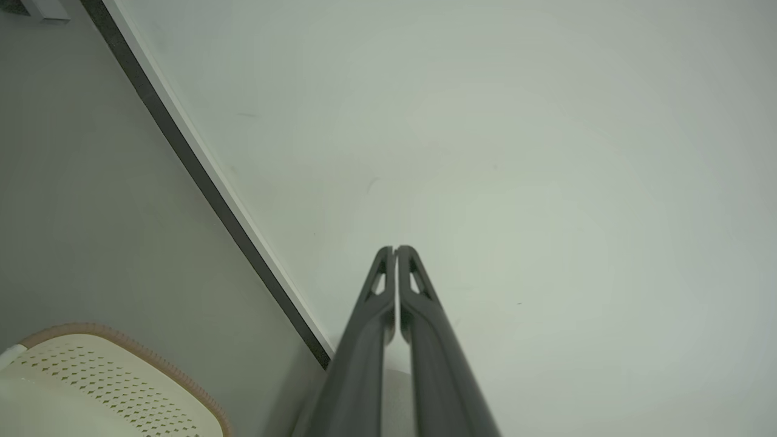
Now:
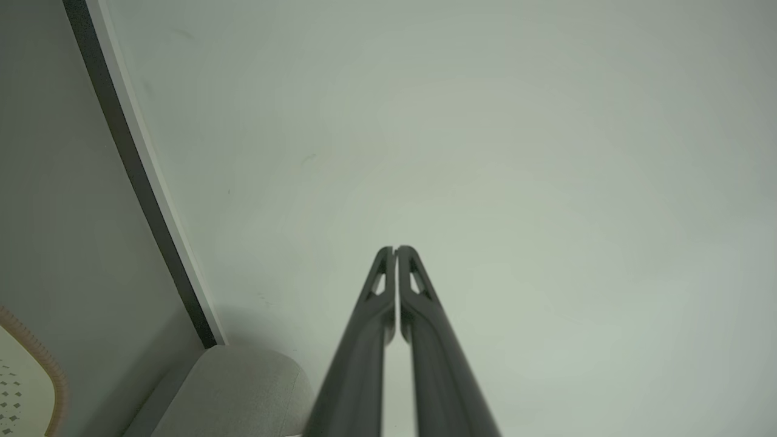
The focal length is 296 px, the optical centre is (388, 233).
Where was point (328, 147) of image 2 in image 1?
[385, 162]
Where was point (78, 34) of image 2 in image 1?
[169, 139]
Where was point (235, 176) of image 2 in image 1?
[314, 214]
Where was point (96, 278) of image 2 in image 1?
[230, 329]
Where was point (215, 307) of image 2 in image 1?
[329, 338]
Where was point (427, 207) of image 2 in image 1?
[497, 189]
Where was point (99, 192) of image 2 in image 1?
[216, 258]
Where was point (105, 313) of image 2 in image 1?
[243, 356]
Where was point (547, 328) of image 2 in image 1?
[680, 285]
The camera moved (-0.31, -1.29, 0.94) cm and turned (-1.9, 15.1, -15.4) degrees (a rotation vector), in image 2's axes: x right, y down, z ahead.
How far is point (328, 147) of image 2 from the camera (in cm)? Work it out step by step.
In image 1: (385, 162)
Lens distortion: small
With the camera's turn undone = (385, 162) rotated by (1.9, -15.1, 15.4) degrees = (327, 140)
Parallax in y = 140 − 147 = -7 px, too small to triangulate
Depth ≈ 54.8 cm
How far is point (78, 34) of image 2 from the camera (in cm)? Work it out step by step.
In image 1: (169, 139)
Lens distortion: too large to triangulate
Depth ≈ 44.0 cm
